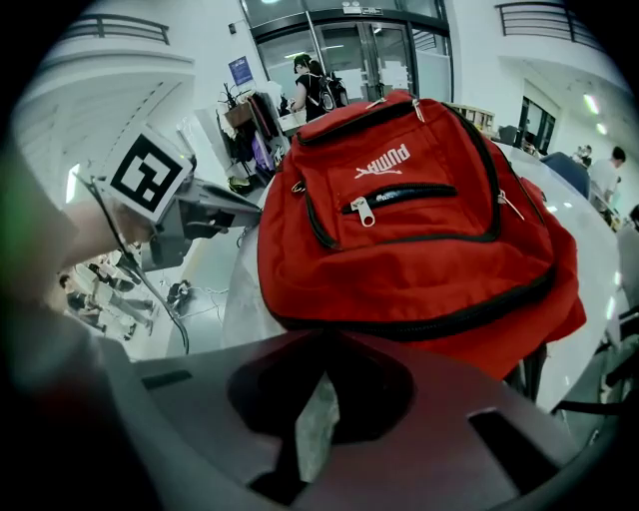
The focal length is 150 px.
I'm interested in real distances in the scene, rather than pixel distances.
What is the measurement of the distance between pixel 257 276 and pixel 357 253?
0.113 meters

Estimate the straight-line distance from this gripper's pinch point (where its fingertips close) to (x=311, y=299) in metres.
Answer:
0.021

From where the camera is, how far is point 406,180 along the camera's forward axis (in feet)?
0.475

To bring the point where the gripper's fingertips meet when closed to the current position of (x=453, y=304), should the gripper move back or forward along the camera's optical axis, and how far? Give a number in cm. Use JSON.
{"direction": "back", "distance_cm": 2.5}

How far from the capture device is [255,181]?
2.330 m

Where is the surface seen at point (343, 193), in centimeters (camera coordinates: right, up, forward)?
(2.3, 7.4, 17.3)

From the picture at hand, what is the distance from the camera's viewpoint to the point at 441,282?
97mm

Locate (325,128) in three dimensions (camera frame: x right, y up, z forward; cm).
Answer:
(0.1, 18.5, 18.2)

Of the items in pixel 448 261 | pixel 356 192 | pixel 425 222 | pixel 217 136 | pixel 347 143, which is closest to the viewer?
pixel 448 261

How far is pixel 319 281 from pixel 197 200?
0.156m

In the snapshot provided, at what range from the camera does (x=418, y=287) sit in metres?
0.098

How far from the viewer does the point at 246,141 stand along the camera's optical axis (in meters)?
1.711

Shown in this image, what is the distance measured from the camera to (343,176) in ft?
0.616

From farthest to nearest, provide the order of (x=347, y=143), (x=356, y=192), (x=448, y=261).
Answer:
(x=347, y=143) → (x=356, y=192) → (x=448, y=261)

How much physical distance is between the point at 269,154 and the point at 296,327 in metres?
2.528

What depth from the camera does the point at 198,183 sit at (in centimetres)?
14.9

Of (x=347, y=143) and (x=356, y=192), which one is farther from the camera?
(x=347, y=143)

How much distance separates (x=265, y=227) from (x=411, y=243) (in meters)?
0.161

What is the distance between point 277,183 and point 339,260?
180mm

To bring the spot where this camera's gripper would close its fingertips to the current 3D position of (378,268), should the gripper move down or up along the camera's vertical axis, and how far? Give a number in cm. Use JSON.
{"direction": "up", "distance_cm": 4.2}

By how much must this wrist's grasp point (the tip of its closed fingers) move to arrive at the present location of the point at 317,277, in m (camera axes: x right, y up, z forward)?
(0.000, 0.034, 0.016)

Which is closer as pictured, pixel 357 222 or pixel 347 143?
pixel 357 222

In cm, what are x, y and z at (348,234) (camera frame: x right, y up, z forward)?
(2.3, 2.0, 14.1)

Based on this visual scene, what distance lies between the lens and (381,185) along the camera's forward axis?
15.1 centimetres

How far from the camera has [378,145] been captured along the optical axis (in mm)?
175

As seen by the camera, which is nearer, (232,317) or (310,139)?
(232,317)

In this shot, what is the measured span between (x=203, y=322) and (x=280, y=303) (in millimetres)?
1382
